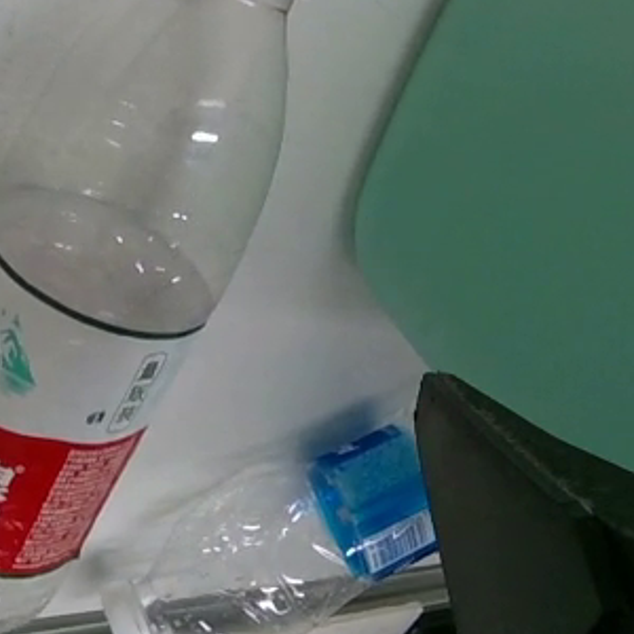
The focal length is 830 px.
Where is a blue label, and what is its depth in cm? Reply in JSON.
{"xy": [366, 485], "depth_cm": 34.8}
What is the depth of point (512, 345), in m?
0.225
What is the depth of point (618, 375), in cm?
20.1
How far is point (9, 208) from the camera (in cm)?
19.7
